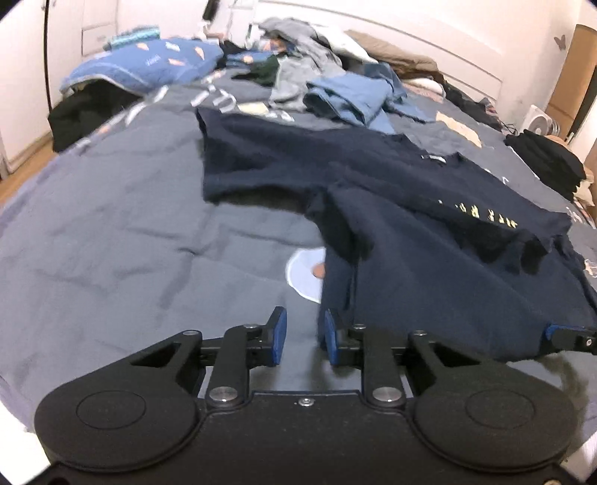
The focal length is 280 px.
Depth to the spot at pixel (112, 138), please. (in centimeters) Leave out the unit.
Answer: 32.5
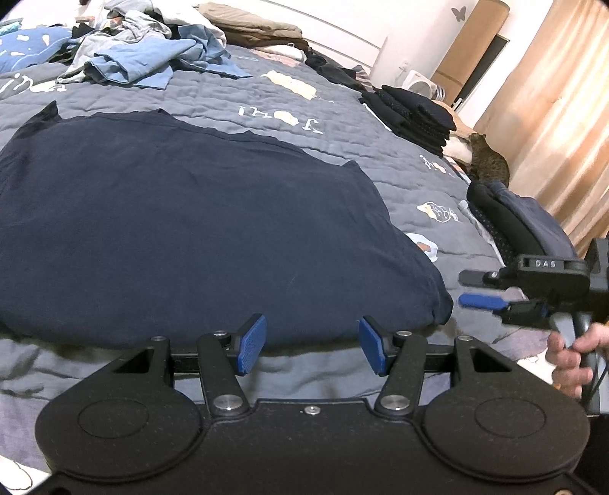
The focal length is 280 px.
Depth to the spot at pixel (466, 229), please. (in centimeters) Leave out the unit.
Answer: 54.3
